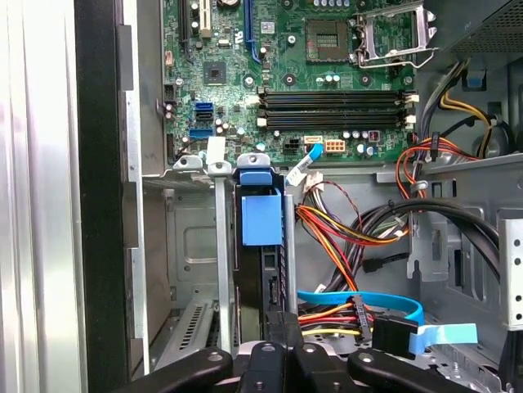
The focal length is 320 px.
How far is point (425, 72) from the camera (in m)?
0.331
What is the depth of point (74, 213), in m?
0.151
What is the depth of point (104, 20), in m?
0.150
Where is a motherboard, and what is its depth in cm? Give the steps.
Location: (264, 74)
Endpoints: (164, 83), (413, 83)
Apparent size = 413 - 164 = 249 px
True size ≈ 24.3 cm
Depth = focal length × true size / apparent size = 320 × 24.3 / 249 = 31.2 cm
